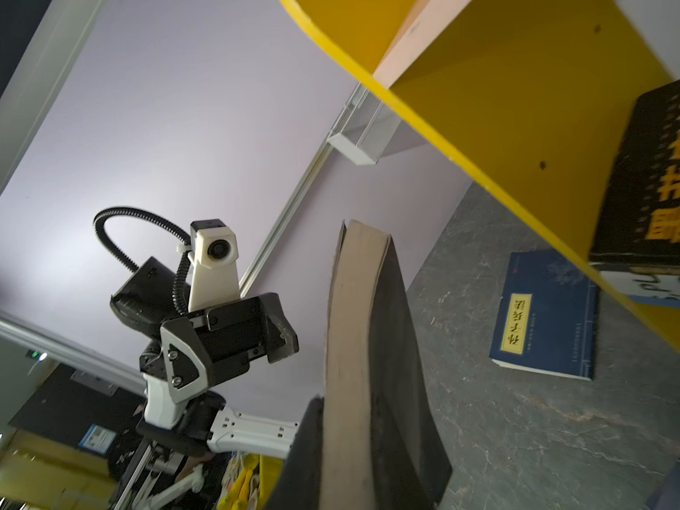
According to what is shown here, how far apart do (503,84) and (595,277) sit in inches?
6.69

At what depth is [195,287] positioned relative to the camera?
297 mm

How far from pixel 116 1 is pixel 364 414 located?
3.032 feet

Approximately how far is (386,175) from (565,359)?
56.3 centimetres

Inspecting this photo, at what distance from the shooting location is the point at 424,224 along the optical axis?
862 millimetres

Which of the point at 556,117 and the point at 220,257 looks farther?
the point at 220,257

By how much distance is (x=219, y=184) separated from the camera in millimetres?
750

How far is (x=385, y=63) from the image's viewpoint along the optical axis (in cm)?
16.5

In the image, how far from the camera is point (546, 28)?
0.718 ft

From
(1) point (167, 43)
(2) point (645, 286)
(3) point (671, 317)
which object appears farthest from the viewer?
(1) point (167, 43)

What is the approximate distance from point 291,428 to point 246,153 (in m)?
0.58

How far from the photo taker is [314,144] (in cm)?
77.0

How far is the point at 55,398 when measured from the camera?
80.7 cm

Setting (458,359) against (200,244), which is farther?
(458,359)

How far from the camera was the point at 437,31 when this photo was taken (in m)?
0.13

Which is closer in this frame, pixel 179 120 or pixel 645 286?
pixel 645 286

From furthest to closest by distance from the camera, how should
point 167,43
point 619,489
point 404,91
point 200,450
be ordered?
point 167,43 > point 200,450 > point 619,489 > point 404,91

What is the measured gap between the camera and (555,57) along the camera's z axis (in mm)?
222

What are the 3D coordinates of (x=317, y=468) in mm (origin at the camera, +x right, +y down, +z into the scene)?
(-5, 45, 70)

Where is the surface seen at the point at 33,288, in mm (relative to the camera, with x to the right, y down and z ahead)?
(-707, 70, 716)

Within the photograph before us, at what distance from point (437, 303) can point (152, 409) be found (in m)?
0.57

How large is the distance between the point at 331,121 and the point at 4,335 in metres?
0.89

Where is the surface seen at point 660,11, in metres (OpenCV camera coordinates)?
(0.433, -0.308, 0.386)
